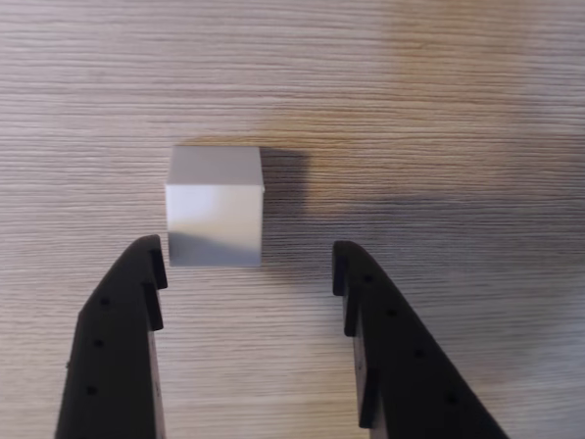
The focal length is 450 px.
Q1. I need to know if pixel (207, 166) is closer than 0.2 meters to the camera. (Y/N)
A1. Y.

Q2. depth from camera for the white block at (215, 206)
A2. 0.111 meters.

